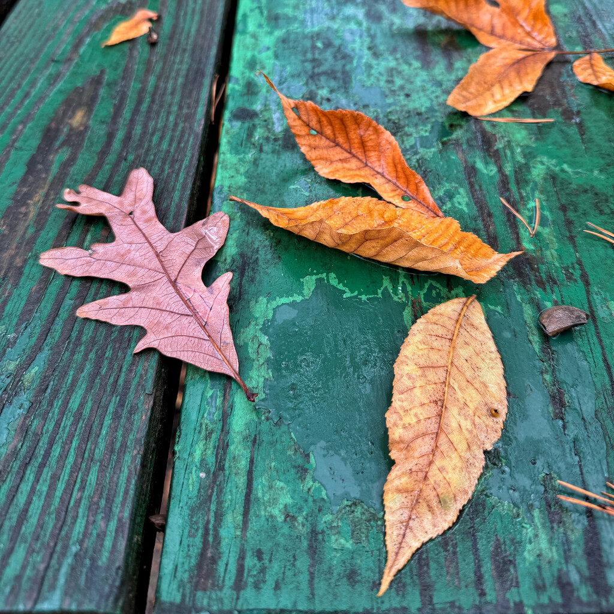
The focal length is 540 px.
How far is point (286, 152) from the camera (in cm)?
23.4
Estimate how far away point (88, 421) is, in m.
0.172
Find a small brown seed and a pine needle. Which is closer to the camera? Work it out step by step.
Small brown seed: pixel (561, 318), depth ~ 18.2 cm
Pine needle: pixel (515, 120), depth ~ 23.8 cm
Comparison: 18.2 < 23.8
Answer: small brown seed
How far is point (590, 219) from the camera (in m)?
0.207
